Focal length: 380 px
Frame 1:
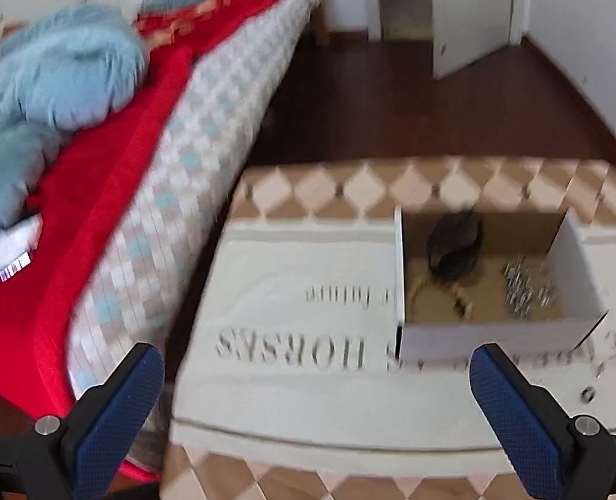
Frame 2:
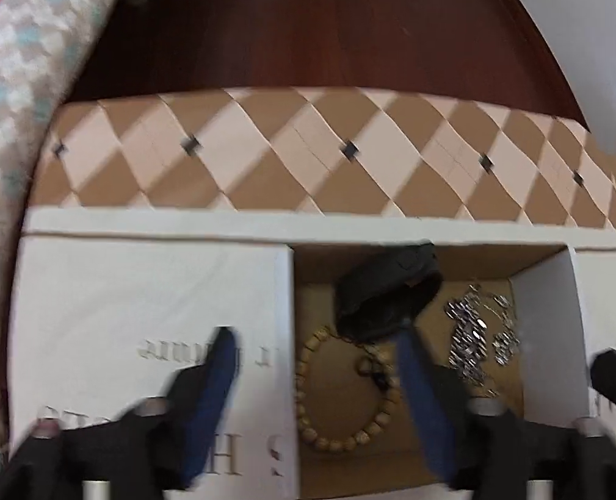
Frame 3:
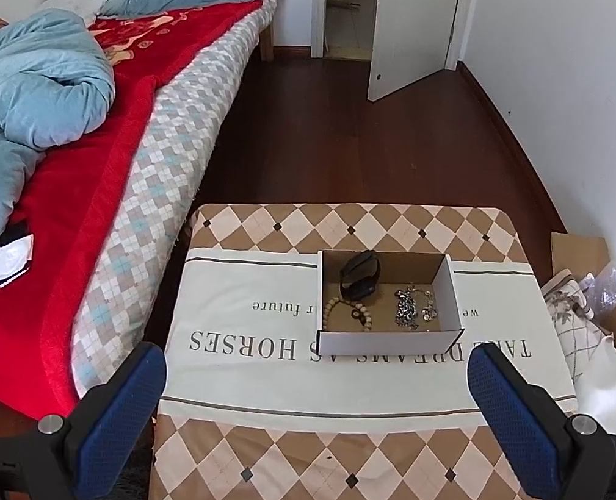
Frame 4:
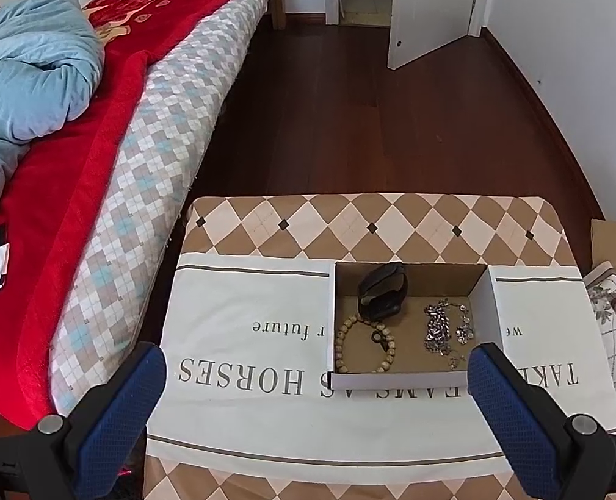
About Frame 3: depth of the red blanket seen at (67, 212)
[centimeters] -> Roughly 56 cm.
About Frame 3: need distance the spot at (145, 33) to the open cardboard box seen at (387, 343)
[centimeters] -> Close to 148 cm.
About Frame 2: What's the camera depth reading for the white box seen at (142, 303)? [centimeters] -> Somewhere near 23 cm.
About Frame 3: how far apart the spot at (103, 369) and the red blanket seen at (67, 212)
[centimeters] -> About 29 cm.
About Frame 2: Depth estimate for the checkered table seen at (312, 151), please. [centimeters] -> About 28 cm.
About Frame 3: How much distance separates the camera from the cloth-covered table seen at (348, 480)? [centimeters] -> Looks like 37 cm.
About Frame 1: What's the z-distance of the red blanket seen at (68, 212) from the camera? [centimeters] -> Maybe 44 cm.
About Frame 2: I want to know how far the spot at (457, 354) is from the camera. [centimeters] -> 24 cm.
